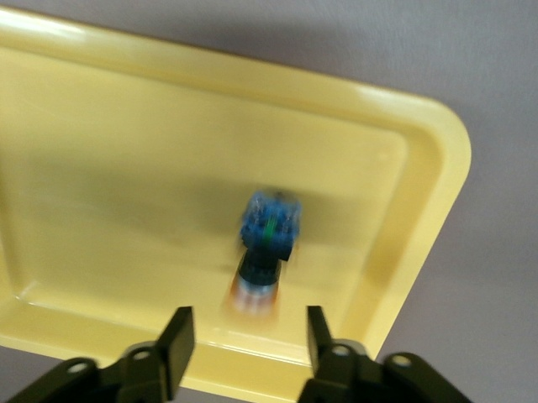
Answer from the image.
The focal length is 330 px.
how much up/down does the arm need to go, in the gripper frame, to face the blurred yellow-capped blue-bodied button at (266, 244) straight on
2.9 cm up
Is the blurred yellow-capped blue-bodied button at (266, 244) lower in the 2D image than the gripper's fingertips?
no
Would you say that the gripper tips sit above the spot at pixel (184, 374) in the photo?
yes
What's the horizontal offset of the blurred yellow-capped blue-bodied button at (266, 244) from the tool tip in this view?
0.9 cm to the right
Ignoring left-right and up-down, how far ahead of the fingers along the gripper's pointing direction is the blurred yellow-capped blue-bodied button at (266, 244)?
4.1 cm
